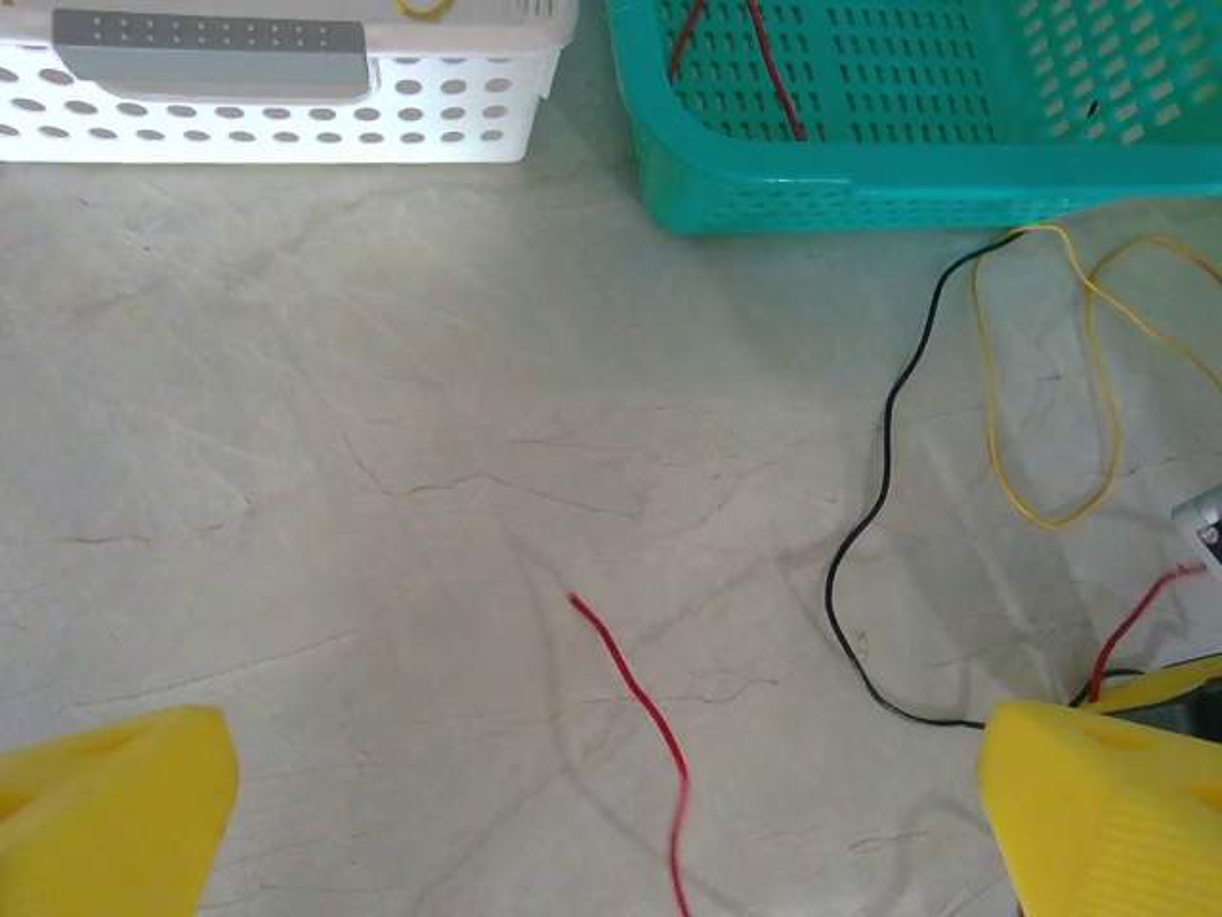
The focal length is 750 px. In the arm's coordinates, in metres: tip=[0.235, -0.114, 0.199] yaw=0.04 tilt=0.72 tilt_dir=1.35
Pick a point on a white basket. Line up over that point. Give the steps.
White basket: at (455, 85)
Spot straight below the gripper: (490, 680)
Error right in the image ≈ -0.021 m
Error up in the image ≈ 0.188 m
Image right, in the arm's axes = (cos(yaw), sin(yaw)) = (cos(0.04), sin(0.04)) = (0.999, 0.040)
Image up, in the arm's axes = (-sin(yaw), cos(yaw)) = (-0.040, 0.999)
Move = error right · image right + error up · image up = -0.021 · (0.999, 0.040) + 0.188 · (-0.040, 0.999) = (-0.028, 0.187) m
New position = tip + move = (0.235, -0.114) + (-0.028, 0.187) = (0.207, 0.073) m
Length of the move = √((-0.028)² + 0.187²) = 0.189 m
Already lined up (within 0.02 m)? 0.189 ≥ 0.02, so no
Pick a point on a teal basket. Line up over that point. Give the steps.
Teal basket: at (951, 113)
Spot straight below the gripper: (490, 680)
Error right in the image ≈ 0.207 m
Error up in the image ≈ 0.252 m
Image right, in the arm's axes = (cos(yaw), sin(yaw)) = (cos(0.04), sin(0.04)) = (0.999, 0.040)
Image up, in the arm's axes = (-sin(yaw), cos(yaw)) = (-0.040, 0.999)
Move = error right · image right + error up · image up = 0.207 · (0.999, 0.040) + 0.252 · (-0.040, 0.999) = (0.197, 0.260) m
New position = tip + move = (0.235, -0.114) + (0.197, 0.260) = (0.432, 0.146) m
Length of the move = √(0.197² + 0.260²) = 0.326 m
Already lined up (within 0.02 m)? 0.326 ≥ 0.02, so no
